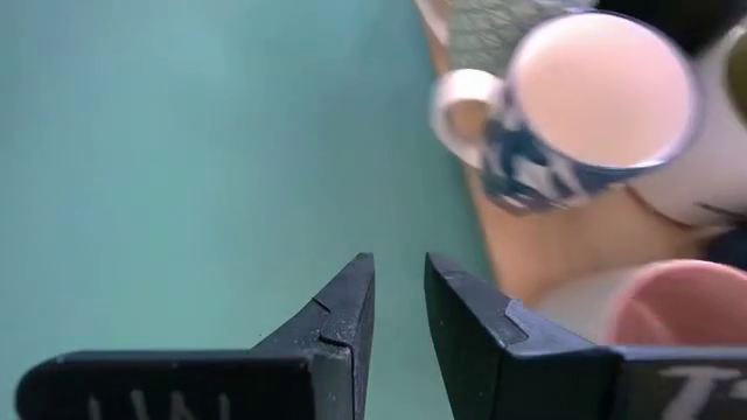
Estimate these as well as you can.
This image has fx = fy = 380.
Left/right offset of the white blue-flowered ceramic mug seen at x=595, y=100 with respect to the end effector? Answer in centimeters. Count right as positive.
9.9
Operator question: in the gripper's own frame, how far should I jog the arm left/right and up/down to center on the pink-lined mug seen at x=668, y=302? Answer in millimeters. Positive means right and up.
(150, -63)
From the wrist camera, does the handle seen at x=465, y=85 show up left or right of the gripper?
right
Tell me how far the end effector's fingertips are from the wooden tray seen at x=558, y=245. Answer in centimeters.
20.1
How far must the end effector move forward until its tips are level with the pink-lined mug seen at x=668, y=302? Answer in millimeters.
77
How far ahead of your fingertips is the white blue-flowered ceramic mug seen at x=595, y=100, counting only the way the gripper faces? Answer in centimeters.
9.6
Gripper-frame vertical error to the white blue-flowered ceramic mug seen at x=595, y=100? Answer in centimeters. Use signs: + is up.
4.1
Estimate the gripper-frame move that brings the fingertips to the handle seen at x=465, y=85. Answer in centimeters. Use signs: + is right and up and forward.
(3.8, 4.7, 11.0)
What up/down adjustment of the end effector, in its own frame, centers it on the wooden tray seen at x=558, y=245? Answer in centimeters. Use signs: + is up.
-6.3
